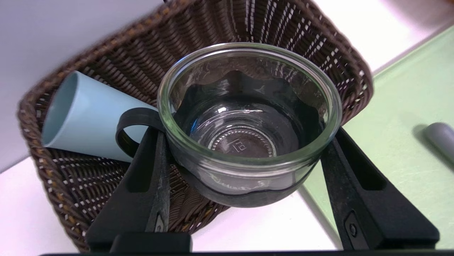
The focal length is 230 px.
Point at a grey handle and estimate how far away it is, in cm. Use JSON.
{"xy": [439, 136], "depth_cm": 25.7}
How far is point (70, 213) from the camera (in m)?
0.192
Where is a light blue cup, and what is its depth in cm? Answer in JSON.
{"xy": [89, 117], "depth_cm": 19.3}
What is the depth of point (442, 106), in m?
0.280
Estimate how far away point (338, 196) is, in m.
0.093
